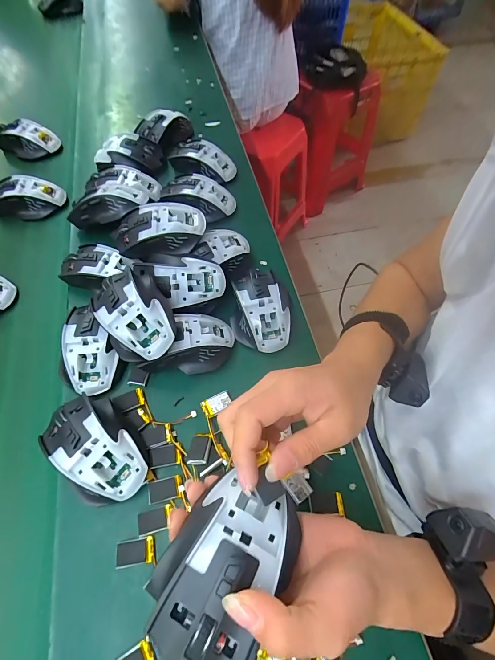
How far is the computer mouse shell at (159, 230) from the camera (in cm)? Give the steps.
Edges: (112, 235), (206, 224)
Real span: about 11.9 cm
Span in pixels = sqrt((206 - 112)^2 + (235 - 224)^2) = 95 px
Focal length: about 320 px
Depth = focal length * real span / span in pixels = 320 * 11.9 / 95 = 40.1 cm
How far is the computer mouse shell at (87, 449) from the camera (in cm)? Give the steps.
Edges: (57, 408), (136, 493)
Real span: about 11.3 cm
Span in pixels = sqrt((136 - 57)^2 + (493 - 408)^2) = 116 px
Depth = focal length * real span / span in pixels = 320 * 11.3 / 116 = 31.2 cm
